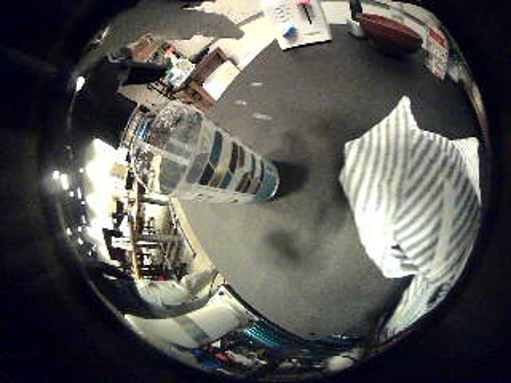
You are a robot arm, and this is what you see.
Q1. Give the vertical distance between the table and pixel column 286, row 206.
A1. 0 millimetres

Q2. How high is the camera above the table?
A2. 155 millimetres

